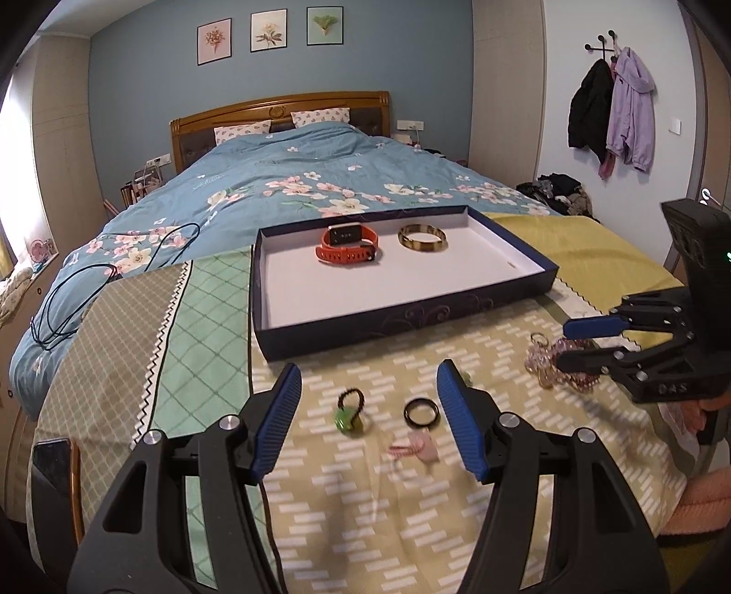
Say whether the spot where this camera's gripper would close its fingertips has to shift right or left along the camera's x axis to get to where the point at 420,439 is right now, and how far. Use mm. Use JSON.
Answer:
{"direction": "right", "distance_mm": 31}

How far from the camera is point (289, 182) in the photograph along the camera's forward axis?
767 millimetres

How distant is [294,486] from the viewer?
122 mm

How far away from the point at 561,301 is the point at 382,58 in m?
2.453

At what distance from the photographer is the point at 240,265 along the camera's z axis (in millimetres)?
309

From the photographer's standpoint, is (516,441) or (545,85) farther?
(545,85)

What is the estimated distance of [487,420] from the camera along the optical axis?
0.250 feet

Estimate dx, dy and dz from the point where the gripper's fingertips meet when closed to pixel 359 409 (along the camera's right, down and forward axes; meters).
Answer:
(-0.005, 0.030, 0.020)

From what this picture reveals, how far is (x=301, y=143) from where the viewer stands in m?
1.584

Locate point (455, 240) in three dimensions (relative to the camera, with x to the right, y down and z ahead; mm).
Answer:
(115, -72, 358)

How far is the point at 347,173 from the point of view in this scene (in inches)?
39.82

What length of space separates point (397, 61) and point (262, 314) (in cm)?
252.7

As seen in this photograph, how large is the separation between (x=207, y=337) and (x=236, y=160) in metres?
1.505

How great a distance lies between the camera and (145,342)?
0.654ft

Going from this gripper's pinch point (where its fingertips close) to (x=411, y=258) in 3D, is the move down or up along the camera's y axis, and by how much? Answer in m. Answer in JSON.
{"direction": "up", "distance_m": 0.075}

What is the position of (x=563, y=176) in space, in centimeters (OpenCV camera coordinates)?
(124.8, -75.9, 136.6)

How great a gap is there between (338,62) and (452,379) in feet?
8.113

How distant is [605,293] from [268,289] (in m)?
0.398

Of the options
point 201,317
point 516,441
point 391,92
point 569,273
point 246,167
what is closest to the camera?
point 516,441

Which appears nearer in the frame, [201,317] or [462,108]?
[201,317]

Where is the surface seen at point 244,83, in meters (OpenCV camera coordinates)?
(-0.974, -1.648, 1.578)

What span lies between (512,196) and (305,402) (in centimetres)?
97.3

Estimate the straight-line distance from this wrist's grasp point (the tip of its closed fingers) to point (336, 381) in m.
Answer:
0.063

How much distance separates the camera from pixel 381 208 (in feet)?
2.104

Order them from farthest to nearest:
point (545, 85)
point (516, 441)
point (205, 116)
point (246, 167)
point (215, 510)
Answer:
point (205, 116)
point (545, 85)
point (246, 167)
point (516, 441)
point (215, 510)

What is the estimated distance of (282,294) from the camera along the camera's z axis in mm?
262

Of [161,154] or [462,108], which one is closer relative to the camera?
[161,154]
